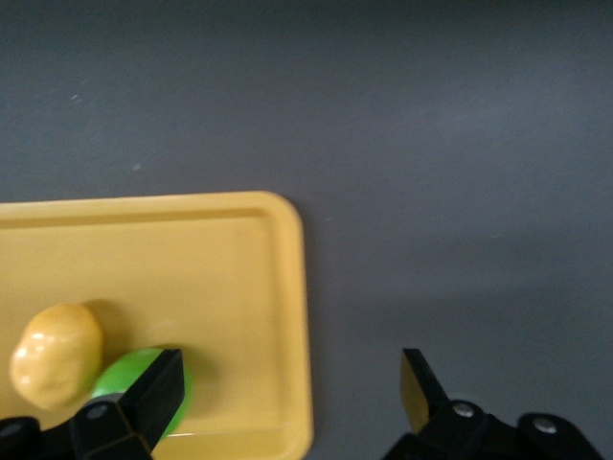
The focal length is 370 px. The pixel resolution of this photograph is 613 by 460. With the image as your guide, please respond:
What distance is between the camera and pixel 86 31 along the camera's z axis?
32.1 cm

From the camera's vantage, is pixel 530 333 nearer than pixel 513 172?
No

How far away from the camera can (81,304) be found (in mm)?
351

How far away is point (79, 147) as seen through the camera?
333 mm

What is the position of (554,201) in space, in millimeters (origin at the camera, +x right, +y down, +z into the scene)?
(241, -29, 362)

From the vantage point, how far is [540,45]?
342 mm

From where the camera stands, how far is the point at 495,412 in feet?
1.279

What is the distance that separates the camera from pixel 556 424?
0.308 feet

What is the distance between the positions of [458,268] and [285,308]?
174mm

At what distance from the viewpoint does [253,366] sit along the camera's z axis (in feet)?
1.202

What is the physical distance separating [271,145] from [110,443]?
0.284 metres

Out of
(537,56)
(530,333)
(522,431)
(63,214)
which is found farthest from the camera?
(530,333)

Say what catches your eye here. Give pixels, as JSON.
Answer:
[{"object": "apple", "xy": [129, 379]}]

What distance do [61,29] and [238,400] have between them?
0.378 meters

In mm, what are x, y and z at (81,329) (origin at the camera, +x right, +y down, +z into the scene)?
(-195, 84, 315)

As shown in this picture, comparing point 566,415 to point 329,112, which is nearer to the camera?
point 329,112

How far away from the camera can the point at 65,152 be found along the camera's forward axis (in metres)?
0.333

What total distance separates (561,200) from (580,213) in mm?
24
